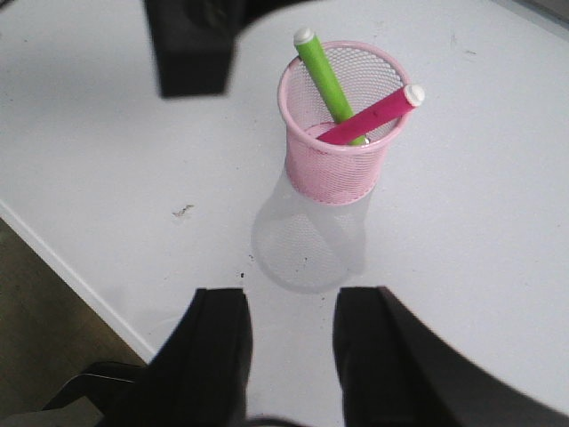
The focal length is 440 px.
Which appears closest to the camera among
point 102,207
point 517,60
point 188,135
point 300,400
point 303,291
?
point 300,400

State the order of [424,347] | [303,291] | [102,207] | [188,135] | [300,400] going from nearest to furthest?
[424,347]
[300,400]
[303,291]
[102,207]
[188,135]

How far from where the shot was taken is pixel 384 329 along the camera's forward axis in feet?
0.314

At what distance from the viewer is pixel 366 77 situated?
1.070 feet

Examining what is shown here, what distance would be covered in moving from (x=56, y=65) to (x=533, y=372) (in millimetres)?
490

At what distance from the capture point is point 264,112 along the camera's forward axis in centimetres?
40.8

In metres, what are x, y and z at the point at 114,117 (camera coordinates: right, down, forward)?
(-0.155, -0.079, 0.407)

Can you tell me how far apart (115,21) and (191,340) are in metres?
0.446

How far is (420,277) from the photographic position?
1.132 feet

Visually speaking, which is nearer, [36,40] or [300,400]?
[300,400]

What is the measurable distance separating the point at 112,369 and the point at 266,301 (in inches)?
33.96

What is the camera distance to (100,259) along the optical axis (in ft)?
1.162

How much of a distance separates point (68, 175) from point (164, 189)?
0.279 ft

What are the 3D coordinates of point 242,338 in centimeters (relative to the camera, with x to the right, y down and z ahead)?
(-0.9, 3.0, 9.7)

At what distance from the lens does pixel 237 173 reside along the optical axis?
383 millimetres

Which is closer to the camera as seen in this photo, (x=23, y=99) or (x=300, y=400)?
(x=300, y=400)

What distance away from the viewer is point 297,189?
0.374 m

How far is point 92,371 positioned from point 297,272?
87.9cm

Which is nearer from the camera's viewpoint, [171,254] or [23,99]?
[171,254]

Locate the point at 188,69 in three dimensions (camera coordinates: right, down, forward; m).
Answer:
(-0.033, -0.048, 0.157)

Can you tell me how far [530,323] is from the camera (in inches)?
13.00

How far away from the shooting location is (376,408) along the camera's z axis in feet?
0.242

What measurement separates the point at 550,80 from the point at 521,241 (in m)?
0.171
